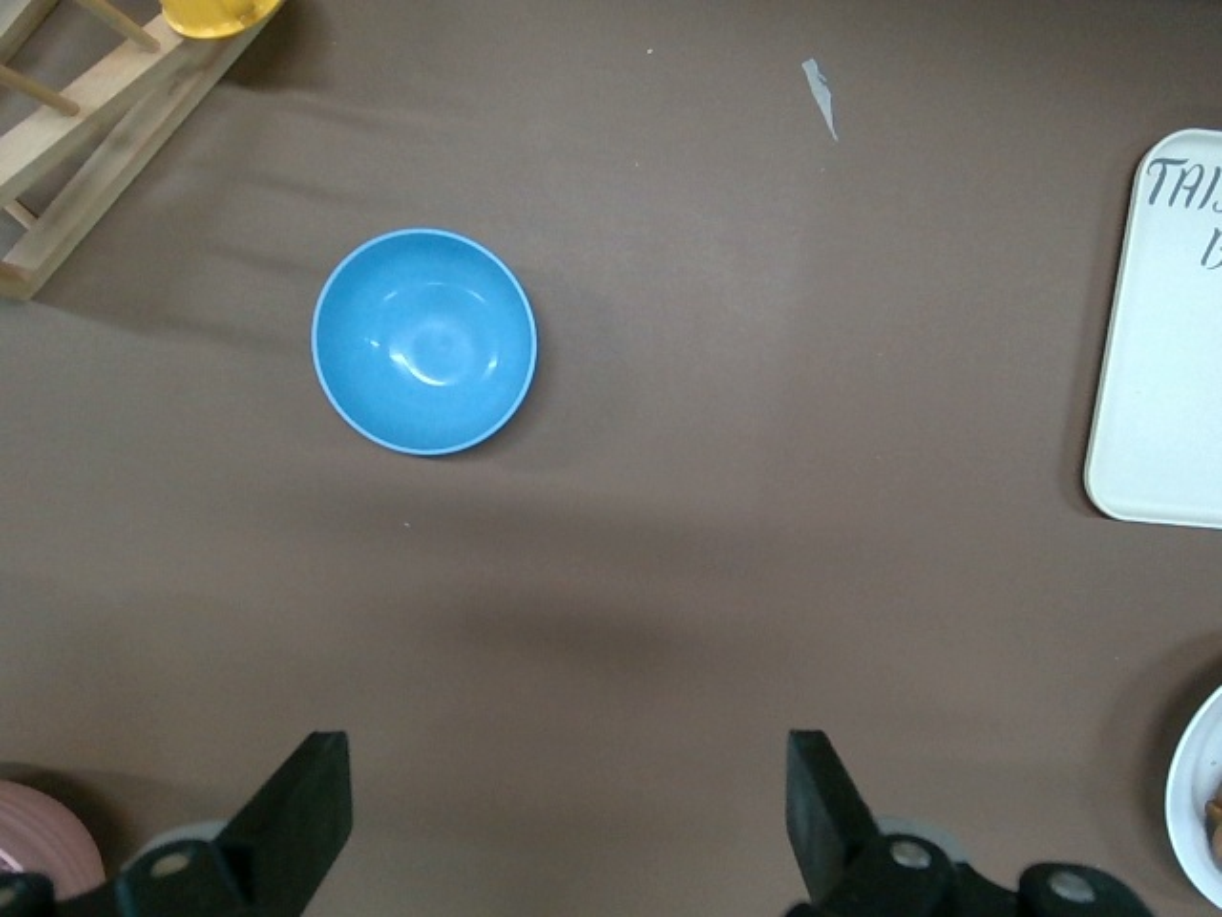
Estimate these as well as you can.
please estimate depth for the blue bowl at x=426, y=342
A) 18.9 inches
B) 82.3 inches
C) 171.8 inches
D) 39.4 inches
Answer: A)
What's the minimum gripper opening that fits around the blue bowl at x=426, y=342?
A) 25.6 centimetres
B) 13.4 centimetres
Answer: B)
